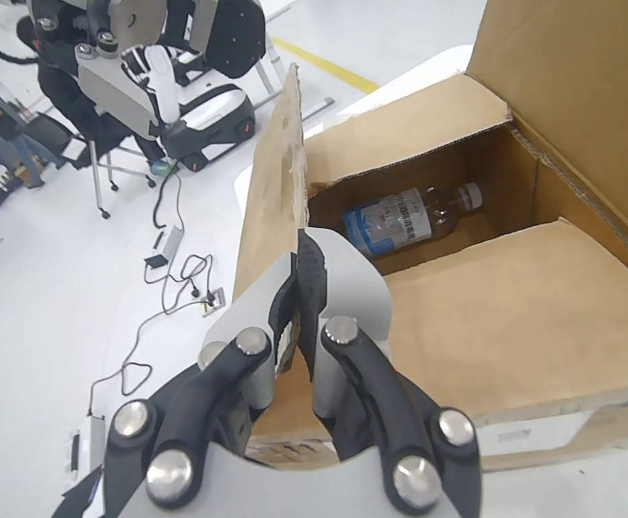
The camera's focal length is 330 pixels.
From where this photo was taken, how far away is the bottle at 404,218?
=> About 33.4 cm
Which is nearer to us in this shot, the point at 594,167 or the point at 152,75?
=> The point at 594,167
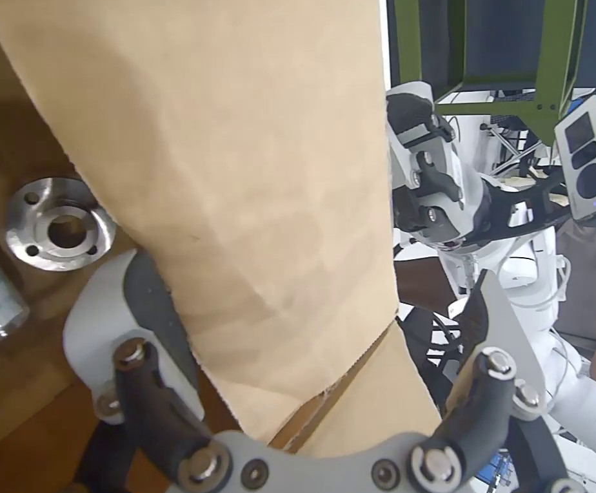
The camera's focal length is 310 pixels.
From where this photo was taken, how far away is the point at 160,165?
=> About 9.4 cm
